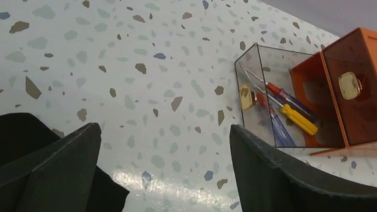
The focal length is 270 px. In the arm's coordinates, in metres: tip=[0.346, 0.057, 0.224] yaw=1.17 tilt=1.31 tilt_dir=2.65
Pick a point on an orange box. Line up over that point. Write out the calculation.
Orange box: at (368, 90)
Spot straight below the gripper: (112, 177)
Gap right in the picture ≈ 0.317 m
Gap up in the picture ≈ 0.110 m
Picture right, in the arm's axes = (cos(yaw), sin(yaw)) = (cos(1.17), sin(1.17)) = (0.390, 0.921)
Picture up, in the arm's axes = (-sin(yaw), cos(yaw)) = (-0.921, 0.390)
Move = gap right × picture right + gap up × picture up = 0.317 × (0.390, 0.921) + 0.110 × (-0.921, 0.390) = (0.022, 0.335) m
New position = tip + move = (0.346, 0.057) + (0.022, 0.335) = (0.368, 0.392) m
Distance to move = √(0.022² + 0.335²) = 0.336 m
Lined up to begin with (within 0.02 m)? 0.336 ≥ 0.02, so no
